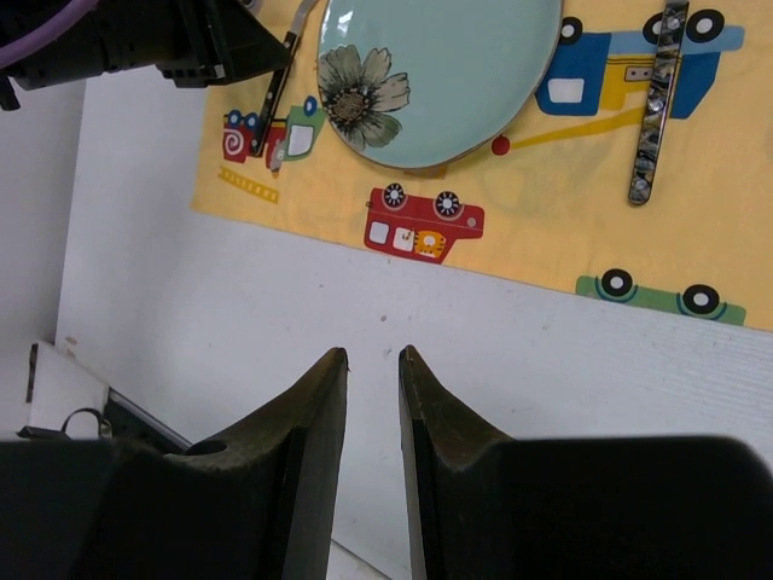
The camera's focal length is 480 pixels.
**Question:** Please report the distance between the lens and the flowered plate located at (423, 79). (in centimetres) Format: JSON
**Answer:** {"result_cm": 35.9}

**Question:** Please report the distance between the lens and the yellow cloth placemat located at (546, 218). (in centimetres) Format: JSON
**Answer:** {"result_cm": 31.9}

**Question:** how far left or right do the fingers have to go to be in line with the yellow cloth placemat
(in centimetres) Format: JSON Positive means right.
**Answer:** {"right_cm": 11.2}

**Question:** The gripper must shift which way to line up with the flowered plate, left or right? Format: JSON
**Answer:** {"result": "right"}

